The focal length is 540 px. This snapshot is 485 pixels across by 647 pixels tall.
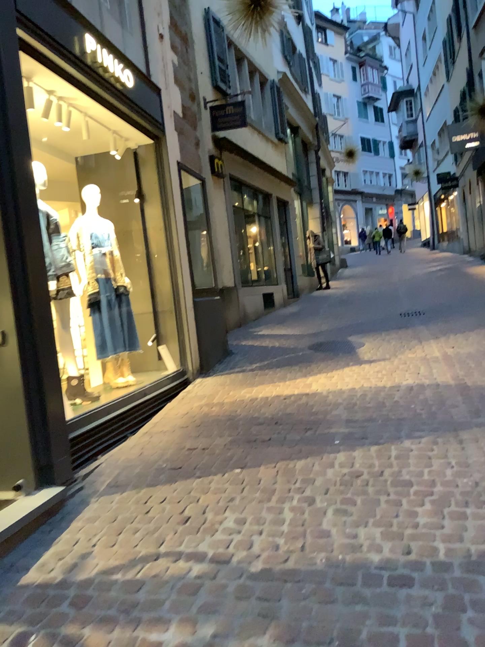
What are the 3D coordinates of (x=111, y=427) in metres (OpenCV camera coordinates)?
(-0.98, 0.83, 4.02)

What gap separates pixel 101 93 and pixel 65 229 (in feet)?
4.05

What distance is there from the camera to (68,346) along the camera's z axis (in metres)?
3.74

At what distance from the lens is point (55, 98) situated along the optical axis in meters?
4.17

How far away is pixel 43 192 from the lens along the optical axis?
13.0ft

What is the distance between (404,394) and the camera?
4336 mm

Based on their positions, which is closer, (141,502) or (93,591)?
(93,591)

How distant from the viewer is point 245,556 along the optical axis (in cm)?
230

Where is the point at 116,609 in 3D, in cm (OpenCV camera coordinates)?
(-47, 110, 202)

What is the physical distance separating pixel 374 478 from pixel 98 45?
3894mm

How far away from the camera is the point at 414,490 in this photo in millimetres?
2709

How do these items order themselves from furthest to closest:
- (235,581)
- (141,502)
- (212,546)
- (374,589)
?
(141,502), (212,546), (235,581), (374,589)

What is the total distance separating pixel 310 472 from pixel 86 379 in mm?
2061

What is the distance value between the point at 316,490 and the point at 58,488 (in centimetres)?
148

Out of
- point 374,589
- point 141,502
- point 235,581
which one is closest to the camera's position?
point 374,589

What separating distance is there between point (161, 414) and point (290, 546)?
2.29m

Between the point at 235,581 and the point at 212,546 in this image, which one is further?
the point at 212,546

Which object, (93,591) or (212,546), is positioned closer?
(93,591)

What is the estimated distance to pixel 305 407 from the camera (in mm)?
4297

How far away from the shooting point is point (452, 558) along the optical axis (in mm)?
2121

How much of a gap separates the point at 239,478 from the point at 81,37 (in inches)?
133

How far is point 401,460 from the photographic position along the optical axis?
309cm

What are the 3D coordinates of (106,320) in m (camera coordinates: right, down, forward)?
(-1.25, 0.04, 4.97)
